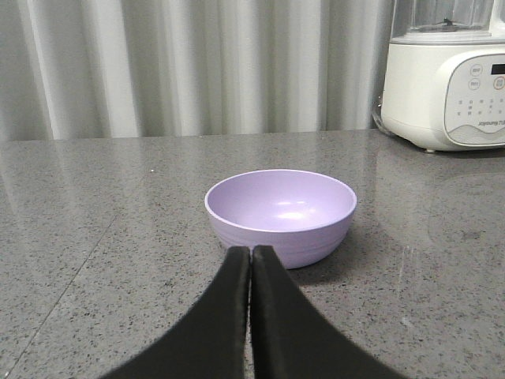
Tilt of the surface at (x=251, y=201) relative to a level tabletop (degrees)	60
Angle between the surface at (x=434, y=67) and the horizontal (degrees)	80
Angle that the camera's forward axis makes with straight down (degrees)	67
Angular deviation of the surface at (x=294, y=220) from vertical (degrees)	61
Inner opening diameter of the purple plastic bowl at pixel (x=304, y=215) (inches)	5
